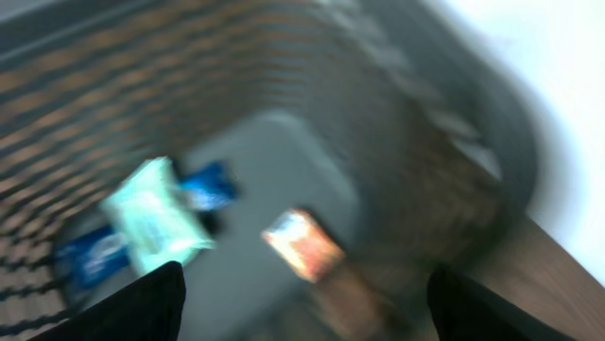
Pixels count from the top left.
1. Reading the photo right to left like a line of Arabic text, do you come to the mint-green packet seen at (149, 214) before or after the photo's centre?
after
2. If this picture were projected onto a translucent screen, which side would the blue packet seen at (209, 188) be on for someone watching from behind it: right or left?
right
